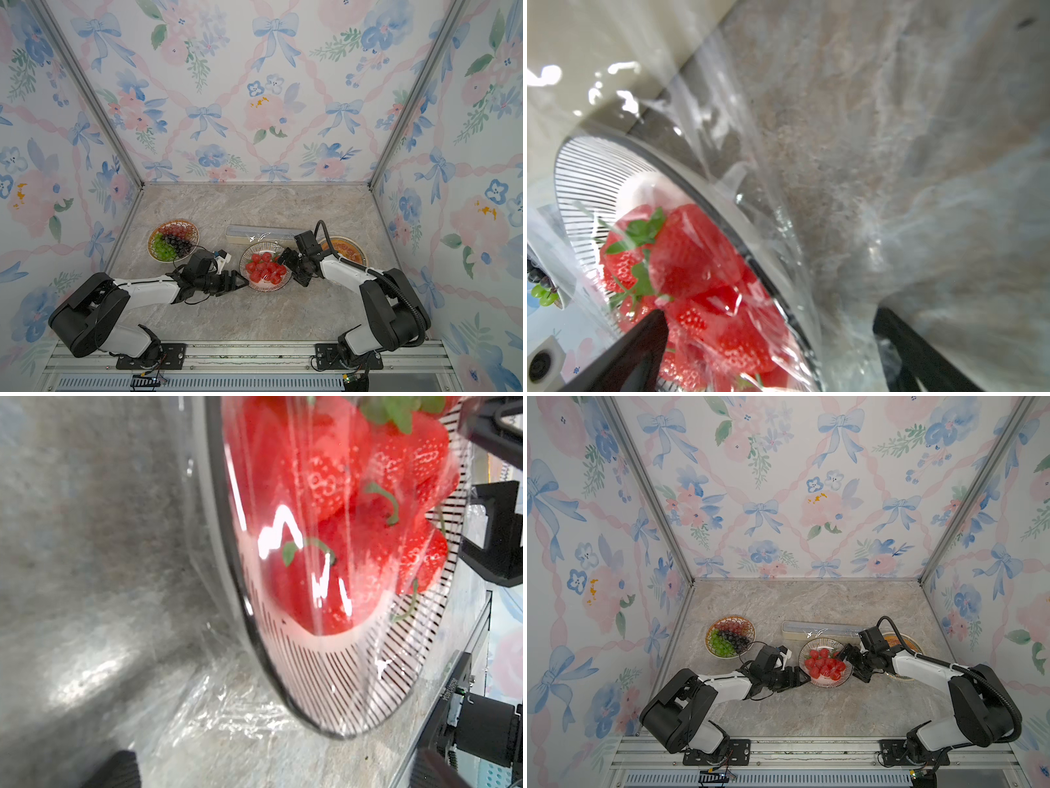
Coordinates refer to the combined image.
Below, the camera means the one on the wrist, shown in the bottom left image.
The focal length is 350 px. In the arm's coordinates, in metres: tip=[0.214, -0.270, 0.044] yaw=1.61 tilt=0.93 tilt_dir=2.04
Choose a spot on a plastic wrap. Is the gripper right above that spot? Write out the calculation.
Plastic wrap: pixel (233, 711)
Where the gripper would land: (203, 721)
Offset right in the image: about 0.014 m
Offset up in the image: about -0.003 m
Image right, in the arm's axes = (cos(yaw), sin(yaw)) = (cos(1.61), sin(1.61)) = (-0.039, 0.999)
Image up, in the arm's axes = (-sin(yaw), cos(yaw)) = (-0.999, -0.039)
Move = offset right * image right + offset up * image up = 0.014 * (-0.039, 0.999) + (-0.003) * (-0.999, -0.039) = (0.002, 0.014) m
Target = tip + move = (0.214, -0.270) + (0.002, 0.014) = (0.216, -0.256) m
Distance to move = sqrt(0.002^2 + 0.014^2) = 0.014 m
Lined up (within 0.02 m)? 0.014 < 0.02, so yes
